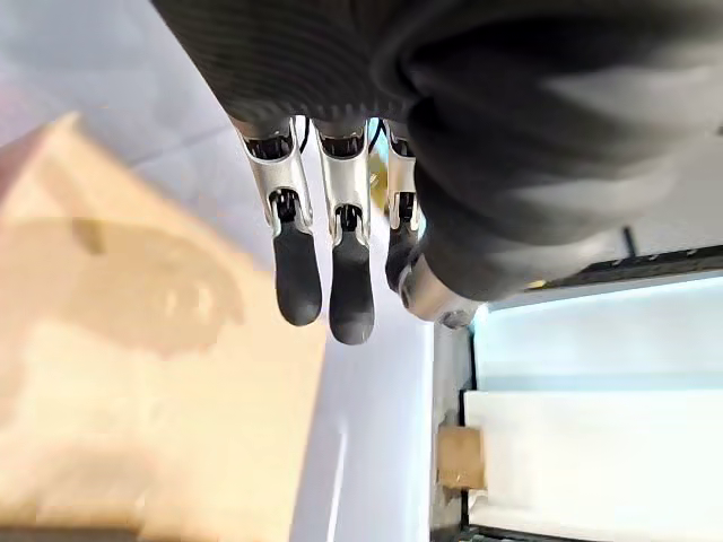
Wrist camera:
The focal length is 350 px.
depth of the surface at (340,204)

Approx. 14 cm

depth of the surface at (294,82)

Approx. 8 cm

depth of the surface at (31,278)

Approx. 12 cm

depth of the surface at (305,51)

Approx. 7 cm

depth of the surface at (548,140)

Approx. 5 cm

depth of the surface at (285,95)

Approx. 8 cm

